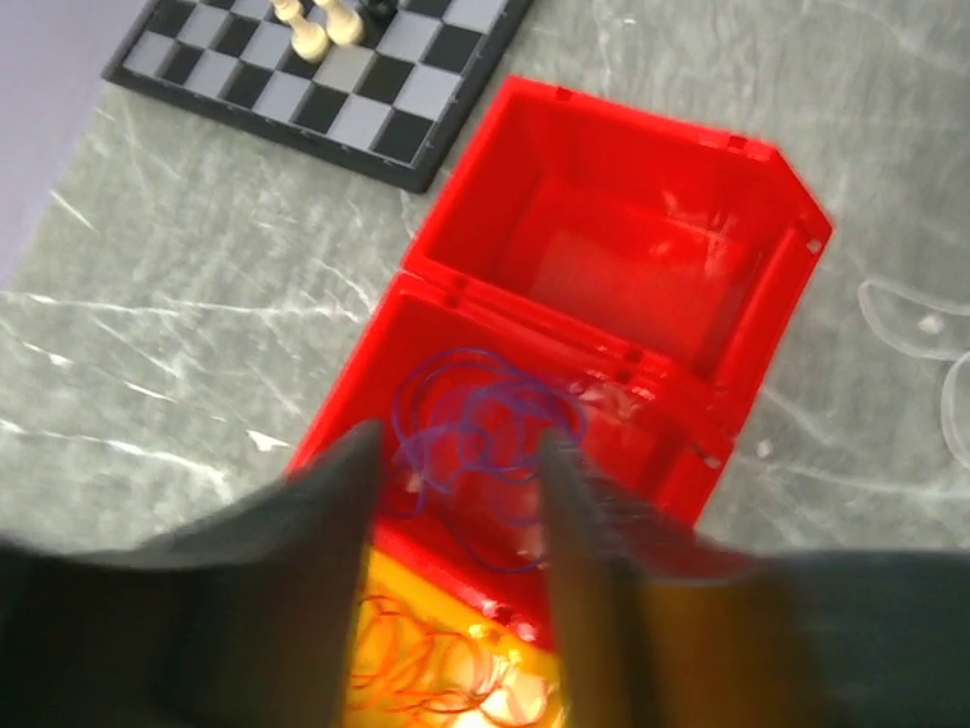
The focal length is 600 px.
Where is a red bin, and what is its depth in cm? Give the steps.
Position in the image: (607, 119)
Edge pixels: (470, 148), (791, 309)
Size in pixels = √((791 - 470)² + (309 - 148)²) = 359 px
Physical size ≈ 17.9 cm
Depth = focal length · physical size / size in pixels = 600 · 17.9 / 359 = 29.9 cm
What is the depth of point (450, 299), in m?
0.29
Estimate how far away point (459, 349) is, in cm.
35.1
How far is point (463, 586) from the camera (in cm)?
25.1
